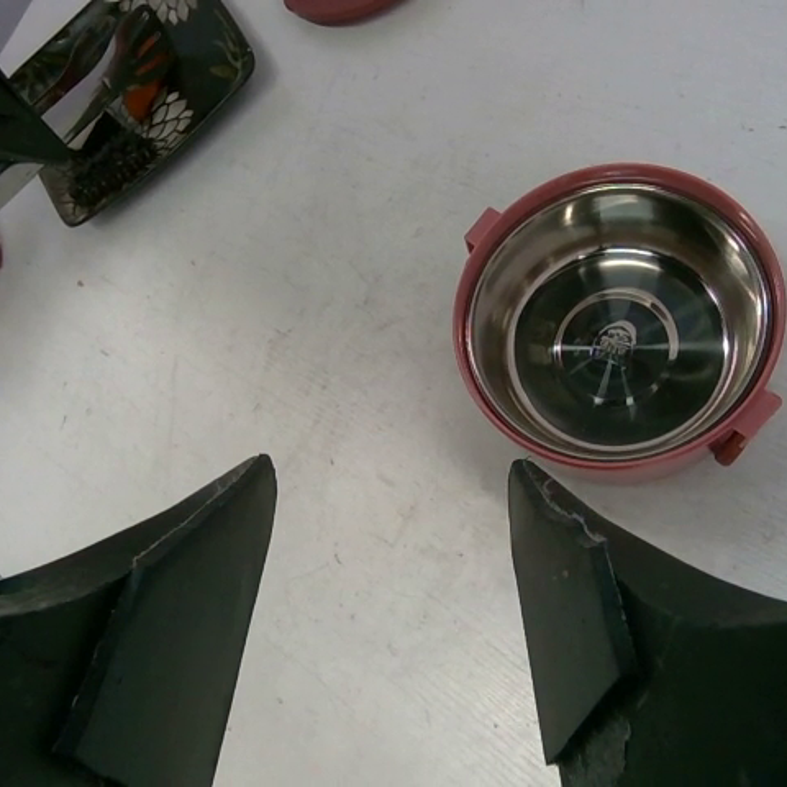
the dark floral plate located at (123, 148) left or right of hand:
Left.
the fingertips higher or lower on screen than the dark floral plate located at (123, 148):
Lower.
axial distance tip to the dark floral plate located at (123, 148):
369 millimeters.
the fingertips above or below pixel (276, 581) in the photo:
Above.
